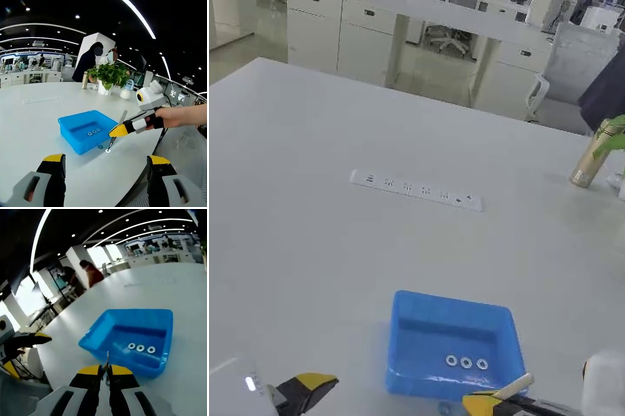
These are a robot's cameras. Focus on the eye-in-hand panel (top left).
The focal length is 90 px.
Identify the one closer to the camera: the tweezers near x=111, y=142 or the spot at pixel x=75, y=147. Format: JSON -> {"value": "spot at pixel x=75, y=147"}
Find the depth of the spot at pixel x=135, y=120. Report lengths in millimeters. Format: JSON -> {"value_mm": 214}
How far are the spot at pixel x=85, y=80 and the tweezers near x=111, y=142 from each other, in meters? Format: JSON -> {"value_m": 0.783}
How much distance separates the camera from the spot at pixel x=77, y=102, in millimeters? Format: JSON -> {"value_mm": 541}
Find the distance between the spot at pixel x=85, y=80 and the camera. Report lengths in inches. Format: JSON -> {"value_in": 35.8}
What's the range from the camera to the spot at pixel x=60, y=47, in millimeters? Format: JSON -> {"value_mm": 4445}
